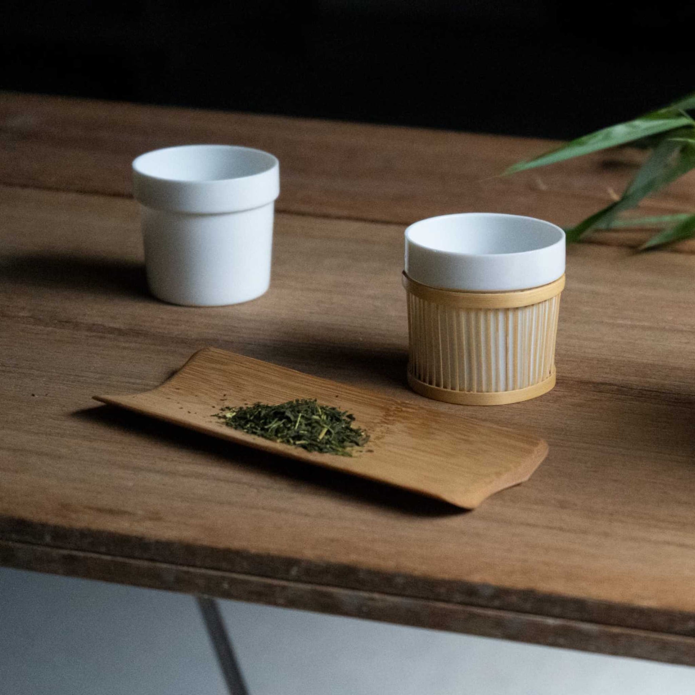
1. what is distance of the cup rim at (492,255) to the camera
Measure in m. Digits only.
0.677
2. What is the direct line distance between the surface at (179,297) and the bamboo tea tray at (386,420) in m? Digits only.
0.213
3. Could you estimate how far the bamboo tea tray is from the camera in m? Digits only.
0.668
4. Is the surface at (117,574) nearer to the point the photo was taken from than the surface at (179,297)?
yes
